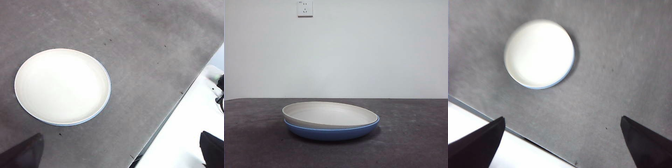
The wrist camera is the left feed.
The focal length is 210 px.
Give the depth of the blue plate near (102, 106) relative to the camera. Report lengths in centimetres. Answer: about 48.4 cm
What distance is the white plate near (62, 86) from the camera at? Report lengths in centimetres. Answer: about 50.9 cm
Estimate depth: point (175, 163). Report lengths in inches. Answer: about 17.8 in
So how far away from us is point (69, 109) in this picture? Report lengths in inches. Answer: about 18.9 in
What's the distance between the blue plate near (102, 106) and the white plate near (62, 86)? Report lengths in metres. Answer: about 0.107 m
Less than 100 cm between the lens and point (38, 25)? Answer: yes
